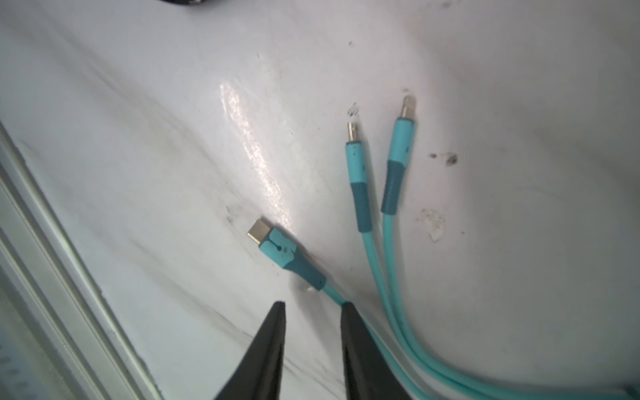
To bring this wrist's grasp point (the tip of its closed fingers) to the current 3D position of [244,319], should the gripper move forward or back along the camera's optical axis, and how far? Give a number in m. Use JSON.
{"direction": "forward", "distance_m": 0.021}

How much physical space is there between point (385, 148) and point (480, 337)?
87mm

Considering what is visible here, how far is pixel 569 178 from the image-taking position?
7.7 cm

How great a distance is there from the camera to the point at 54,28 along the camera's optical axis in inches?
3.79

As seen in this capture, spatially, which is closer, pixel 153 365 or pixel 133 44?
pixel 133 44

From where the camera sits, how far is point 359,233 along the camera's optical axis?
9.5 cm

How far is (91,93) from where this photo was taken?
0.329 ft

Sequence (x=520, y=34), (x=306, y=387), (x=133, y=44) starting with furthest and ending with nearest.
(x=306, y=387) → (x=133, y=44) → (x=520, y=34)

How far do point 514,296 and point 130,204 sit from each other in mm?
176

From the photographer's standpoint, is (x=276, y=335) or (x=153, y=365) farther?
(x=153, y=365)

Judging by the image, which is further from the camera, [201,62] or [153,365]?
[153,365]

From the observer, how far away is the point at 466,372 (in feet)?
0.334

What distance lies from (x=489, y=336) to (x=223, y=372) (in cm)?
13.6

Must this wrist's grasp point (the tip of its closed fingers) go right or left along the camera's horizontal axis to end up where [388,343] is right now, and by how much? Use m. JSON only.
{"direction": "right", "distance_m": 0.035}

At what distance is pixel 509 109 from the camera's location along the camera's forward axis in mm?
76

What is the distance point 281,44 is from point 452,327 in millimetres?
129

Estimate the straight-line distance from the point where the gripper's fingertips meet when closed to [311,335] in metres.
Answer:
0.022

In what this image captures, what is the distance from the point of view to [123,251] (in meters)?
0.119

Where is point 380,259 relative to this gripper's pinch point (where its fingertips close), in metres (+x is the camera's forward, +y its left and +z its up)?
(0.001, -0.028, 0.024)

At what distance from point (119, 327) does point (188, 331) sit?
0.156ft

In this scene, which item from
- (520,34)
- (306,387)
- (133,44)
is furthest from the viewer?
(306,387)

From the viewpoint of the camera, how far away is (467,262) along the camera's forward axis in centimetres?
9.0

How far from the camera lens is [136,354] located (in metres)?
0.137

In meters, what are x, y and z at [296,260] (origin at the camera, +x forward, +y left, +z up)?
(0.097, 0.007, -0.028)

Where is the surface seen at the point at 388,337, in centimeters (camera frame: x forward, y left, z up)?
(10.4, -3.5, -6.4)

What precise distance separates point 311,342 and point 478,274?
8.1cm

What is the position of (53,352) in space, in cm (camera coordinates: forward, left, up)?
(15.0, 17.4, -10.1)
